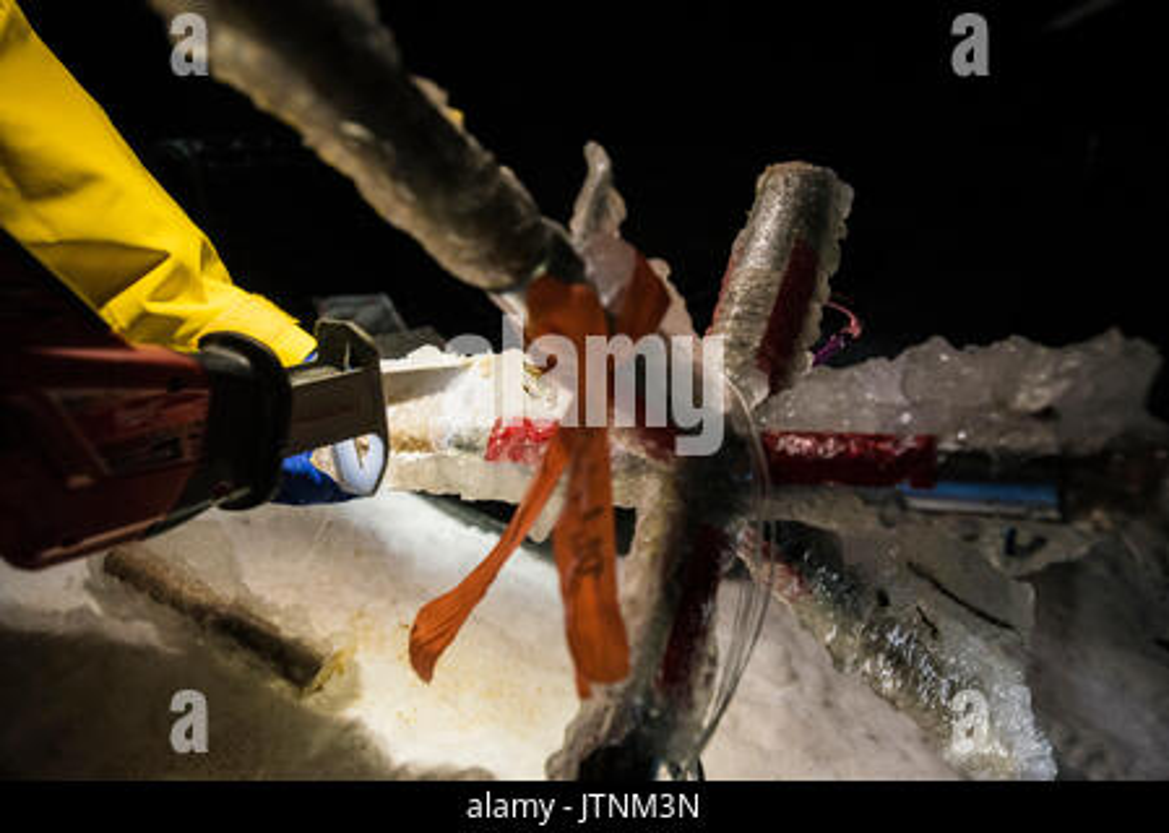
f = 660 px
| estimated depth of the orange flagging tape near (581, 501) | 37.5 centimeters |
